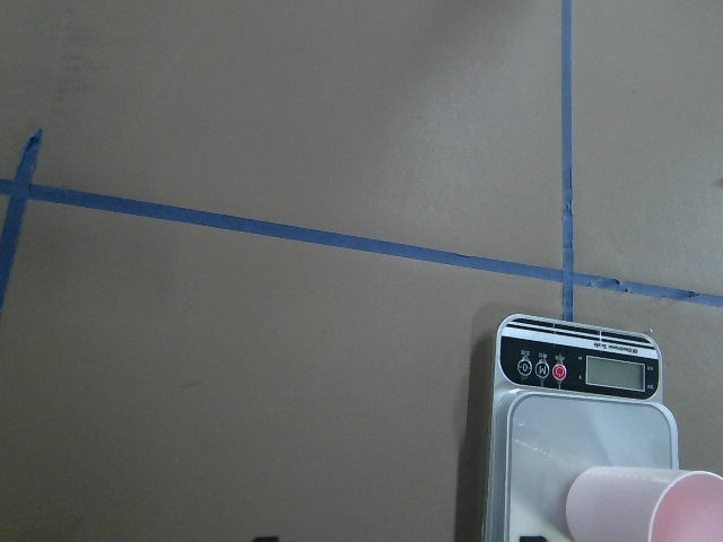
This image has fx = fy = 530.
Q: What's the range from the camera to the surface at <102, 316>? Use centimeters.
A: 32.2 centimeters
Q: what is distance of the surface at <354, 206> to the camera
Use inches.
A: 15.1 inches
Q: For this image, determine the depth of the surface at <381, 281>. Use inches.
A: 14.9 inches
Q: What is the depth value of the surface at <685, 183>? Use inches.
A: 19.1 inches
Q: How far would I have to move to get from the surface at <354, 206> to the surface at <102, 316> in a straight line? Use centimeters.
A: 18.2 centimeters
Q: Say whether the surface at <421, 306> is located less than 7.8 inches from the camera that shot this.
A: No
